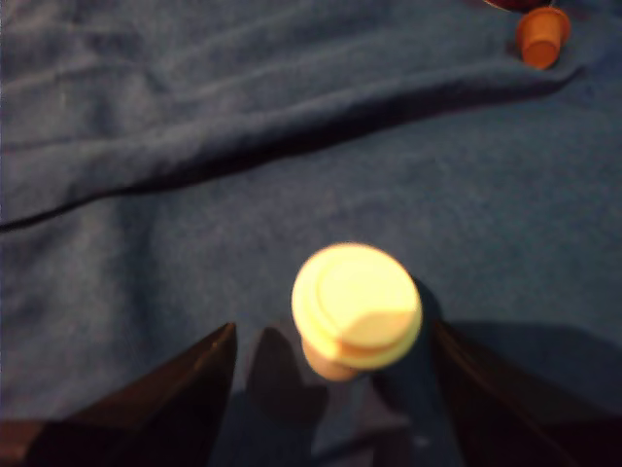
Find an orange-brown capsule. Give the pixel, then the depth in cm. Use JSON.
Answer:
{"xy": [542, 36], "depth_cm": 25.9}

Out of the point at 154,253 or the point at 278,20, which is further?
the point at 278,20

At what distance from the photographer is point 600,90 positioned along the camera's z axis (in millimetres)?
267

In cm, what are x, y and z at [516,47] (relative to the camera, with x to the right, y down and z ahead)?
(13.0, -12.3, 28.4)

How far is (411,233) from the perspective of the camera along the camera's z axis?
0.181 meters

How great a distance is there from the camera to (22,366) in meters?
0.127

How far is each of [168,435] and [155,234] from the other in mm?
90

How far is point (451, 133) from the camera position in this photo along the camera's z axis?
22.3 centimetres

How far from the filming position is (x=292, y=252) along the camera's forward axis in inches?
6.56

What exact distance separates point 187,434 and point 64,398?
5.3 centimetres

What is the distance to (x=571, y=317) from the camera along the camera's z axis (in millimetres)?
171

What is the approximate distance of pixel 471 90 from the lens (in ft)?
0.772

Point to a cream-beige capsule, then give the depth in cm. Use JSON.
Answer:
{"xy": [356, 306], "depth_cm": 11.4}

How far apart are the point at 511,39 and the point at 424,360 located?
0.791 ft

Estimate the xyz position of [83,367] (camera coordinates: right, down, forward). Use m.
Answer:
(-0.068, 0.038, 0.129)

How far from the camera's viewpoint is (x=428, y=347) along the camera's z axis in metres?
0.154

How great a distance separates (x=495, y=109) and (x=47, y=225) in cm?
22.1

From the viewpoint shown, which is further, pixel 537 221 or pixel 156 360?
pixel 537 221
